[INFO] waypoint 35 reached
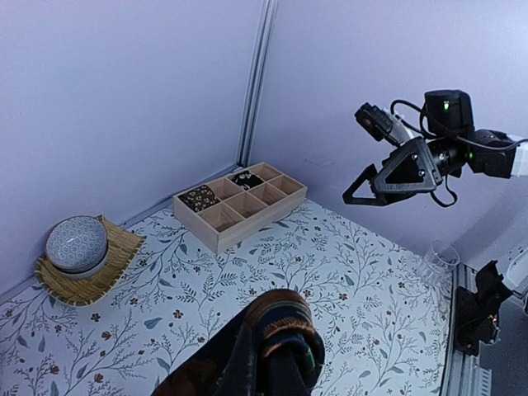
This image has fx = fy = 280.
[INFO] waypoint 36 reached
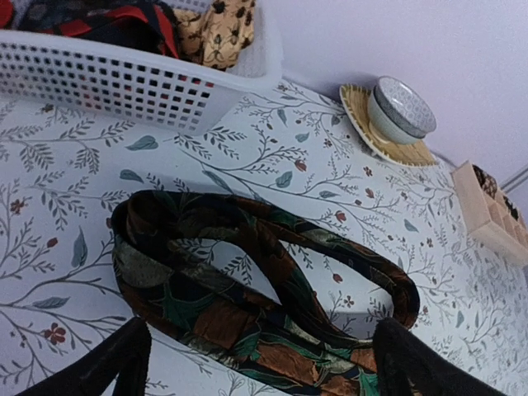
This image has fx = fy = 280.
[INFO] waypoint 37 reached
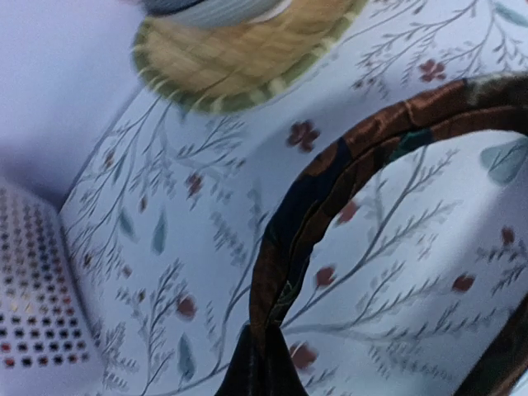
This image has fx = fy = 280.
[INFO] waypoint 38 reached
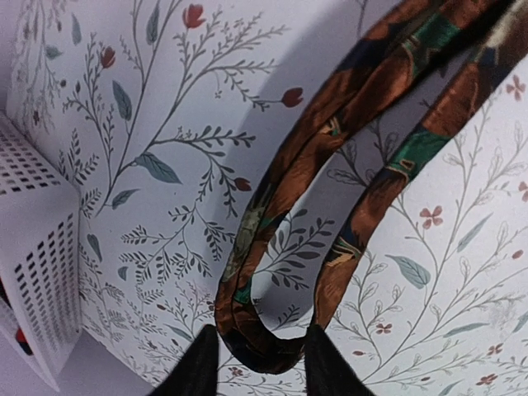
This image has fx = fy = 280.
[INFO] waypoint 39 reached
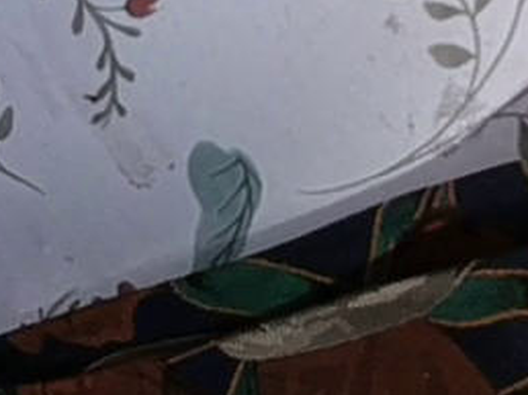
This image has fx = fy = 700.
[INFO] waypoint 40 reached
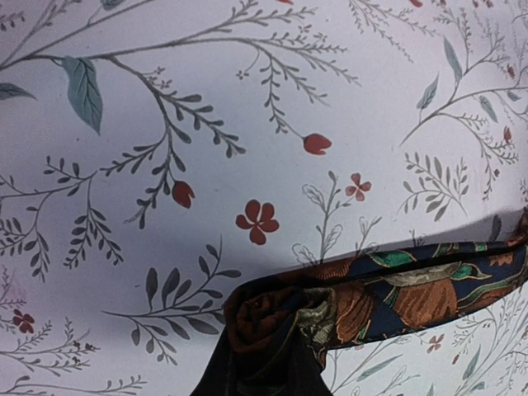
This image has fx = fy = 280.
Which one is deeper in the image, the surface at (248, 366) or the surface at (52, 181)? The surface at (52, 181)
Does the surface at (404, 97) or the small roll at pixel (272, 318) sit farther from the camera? The surface at (404, 97)
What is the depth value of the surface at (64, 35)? 9.1 centimeters
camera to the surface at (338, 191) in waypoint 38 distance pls 14.4 centimeters
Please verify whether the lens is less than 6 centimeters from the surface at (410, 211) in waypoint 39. Nope
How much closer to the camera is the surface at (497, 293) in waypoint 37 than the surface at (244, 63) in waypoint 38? 5.4 centimeters
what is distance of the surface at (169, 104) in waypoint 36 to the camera 21.8 centimeters
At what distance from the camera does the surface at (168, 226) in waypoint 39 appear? 12.4 centimeters
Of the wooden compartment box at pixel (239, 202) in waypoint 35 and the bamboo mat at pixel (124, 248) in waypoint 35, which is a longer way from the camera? The wooden compartment box
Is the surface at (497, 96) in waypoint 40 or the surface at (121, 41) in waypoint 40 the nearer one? The surface at (121, 41) in waypoint 40
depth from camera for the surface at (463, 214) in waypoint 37 9.5 centimeters
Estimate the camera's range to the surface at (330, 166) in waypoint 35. 78.3 centimeters
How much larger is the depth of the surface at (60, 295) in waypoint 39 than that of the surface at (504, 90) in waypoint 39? 2.6 centimeters
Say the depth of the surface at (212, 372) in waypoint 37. 13.7 centimeters
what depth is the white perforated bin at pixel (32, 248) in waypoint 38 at 15.4 centimeters
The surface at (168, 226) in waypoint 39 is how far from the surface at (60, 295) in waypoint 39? 2.8 centimeters
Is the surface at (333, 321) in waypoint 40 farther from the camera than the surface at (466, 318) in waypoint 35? Nope
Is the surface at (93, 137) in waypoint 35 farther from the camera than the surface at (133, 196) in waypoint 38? Yep
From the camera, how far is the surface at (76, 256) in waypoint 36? 17.5 centimeters
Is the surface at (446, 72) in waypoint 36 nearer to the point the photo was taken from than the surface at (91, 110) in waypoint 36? Nope
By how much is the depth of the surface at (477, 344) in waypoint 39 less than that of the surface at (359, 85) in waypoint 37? 2.7 centimeters
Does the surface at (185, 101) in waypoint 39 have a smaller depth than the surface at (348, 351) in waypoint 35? Yep
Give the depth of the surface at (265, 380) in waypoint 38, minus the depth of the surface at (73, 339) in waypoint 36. 8.4 centimeters
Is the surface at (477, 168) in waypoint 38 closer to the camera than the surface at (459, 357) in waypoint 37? Nope
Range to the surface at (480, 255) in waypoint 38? 12.7 centimeters
